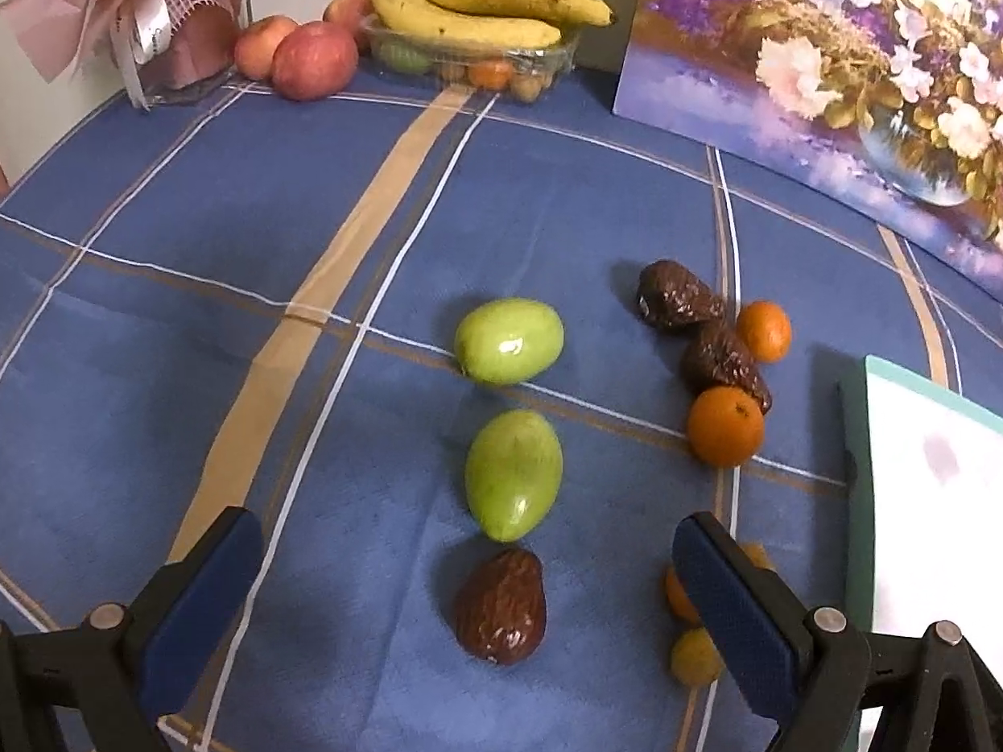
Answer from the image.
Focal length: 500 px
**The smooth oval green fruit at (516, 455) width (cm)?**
3.6 centimetres

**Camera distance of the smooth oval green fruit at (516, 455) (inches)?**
7.0 inches

